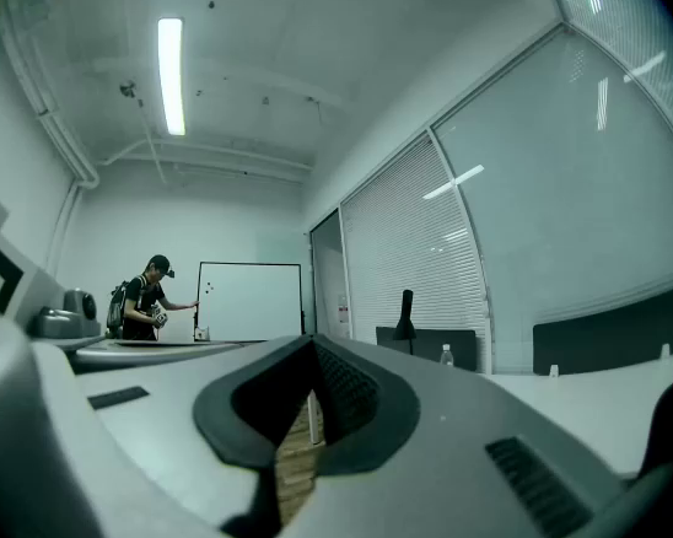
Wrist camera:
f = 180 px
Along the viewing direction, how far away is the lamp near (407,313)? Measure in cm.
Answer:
84.6 cm
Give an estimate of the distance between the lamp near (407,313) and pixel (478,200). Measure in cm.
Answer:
75.5 cm
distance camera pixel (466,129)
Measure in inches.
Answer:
33.6 in
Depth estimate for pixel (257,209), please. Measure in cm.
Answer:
251.7 cm
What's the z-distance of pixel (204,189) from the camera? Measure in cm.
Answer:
219.0 cm
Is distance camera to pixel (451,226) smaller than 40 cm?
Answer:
no
